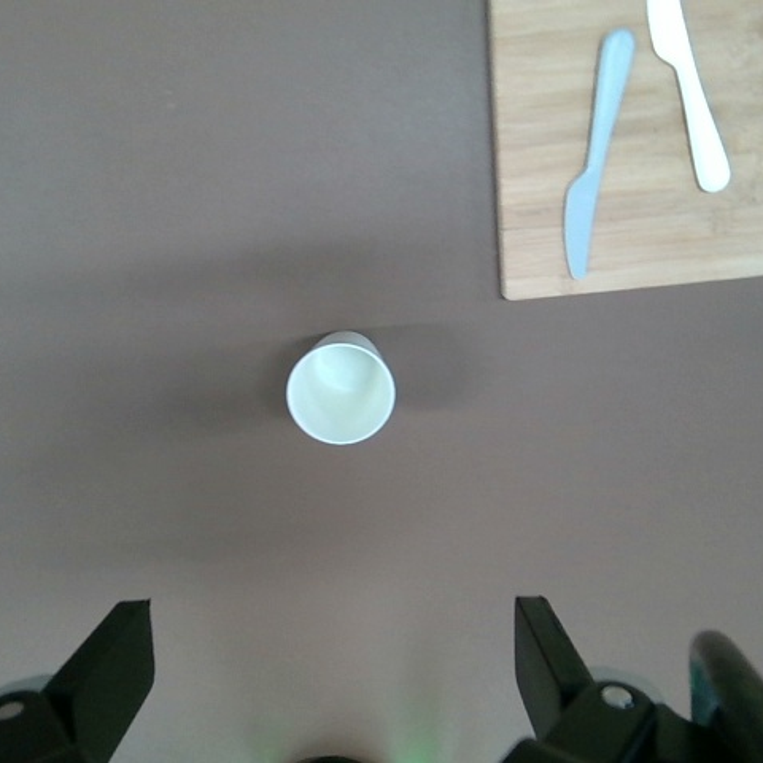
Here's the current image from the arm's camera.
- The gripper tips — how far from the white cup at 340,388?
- 34.8 centimeters
